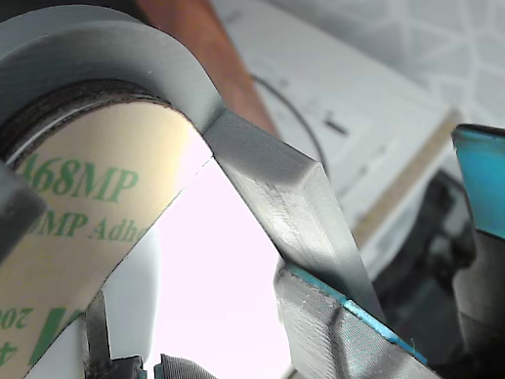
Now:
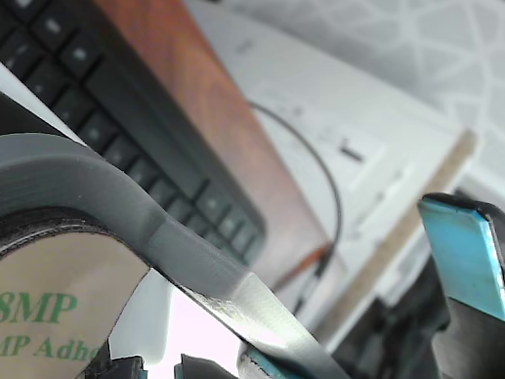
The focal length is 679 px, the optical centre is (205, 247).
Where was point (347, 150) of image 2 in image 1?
[331, 123]
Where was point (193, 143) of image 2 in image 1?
hidden
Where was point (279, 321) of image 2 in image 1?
[334, 224]
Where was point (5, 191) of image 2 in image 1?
[78, 55]
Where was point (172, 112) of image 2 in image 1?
hidden
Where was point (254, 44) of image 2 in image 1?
[243, 15]
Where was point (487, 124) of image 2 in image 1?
[473, 106]
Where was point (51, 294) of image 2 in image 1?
[116, 169]
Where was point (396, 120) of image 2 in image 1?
[382, 96]
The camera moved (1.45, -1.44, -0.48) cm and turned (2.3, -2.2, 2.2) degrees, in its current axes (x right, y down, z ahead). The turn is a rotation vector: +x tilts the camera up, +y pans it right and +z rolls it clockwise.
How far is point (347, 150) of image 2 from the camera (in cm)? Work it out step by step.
Match in image 1: (331, 123)
Lens distortion: small
With the camera's turn undone = (331, 123) rotated by (-2.3, 2.2, -2.2) degrees = (353, 145)
Shift in x = 353 - 347 = 6 px, too small to triangulate
Depth ≈ 164.7 cm
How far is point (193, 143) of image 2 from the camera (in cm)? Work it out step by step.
Match in image 1: hidden, so can't triangulate
Depth ≈ 61.7 cm
